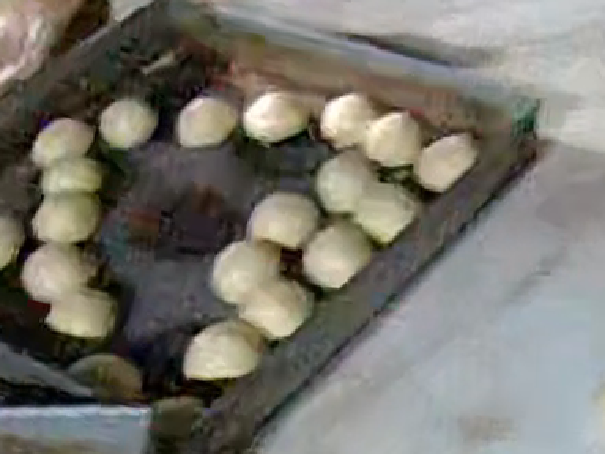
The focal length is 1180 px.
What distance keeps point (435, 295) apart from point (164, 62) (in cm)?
39.6

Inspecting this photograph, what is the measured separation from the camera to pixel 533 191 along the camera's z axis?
88.3 centimetres

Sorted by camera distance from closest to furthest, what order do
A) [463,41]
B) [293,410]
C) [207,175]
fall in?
[293,410]
[207,175]
[463,41]

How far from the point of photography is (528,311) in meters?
0.808

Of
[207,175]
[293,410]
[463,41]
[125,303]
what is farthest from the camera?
[463,41]

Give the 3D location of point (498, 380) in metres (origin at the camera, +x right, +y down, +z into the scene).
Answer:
(0.128, 0.100, 0.766)

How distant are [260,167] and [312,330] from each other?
0.286 m

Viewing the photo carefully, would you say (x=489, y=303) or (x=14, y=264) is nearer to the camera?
(x=489, y=303)

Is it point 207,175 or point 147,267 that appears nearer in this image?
point 147,267

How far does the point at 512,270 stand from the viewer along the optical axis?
0.834m

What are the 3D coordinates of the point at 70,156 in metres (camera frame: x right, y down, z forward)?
(-0.200, -0.061, 1.021)

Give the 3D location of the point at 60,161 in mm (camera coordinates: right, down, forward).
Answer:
(-206, -56, 1014)

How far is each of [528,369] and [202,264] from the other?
0.268 meters

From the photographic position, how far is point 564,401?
0.747m

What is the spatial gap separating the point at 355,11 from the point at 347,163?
312mm

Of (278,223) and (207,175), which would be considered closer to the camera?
(278,223)

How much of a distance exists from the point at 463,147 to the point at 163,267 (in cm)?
25.2

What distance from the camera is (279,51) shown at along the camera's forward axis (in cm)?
107.5

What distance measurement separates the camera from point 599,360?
2.518 ft

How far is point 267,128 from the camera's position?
3.367 ft

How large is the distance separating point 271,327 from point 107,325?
119 mm

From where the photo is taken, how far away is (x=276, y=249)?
34.76 inches

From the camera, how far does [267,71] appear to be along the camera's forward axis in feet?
3.485
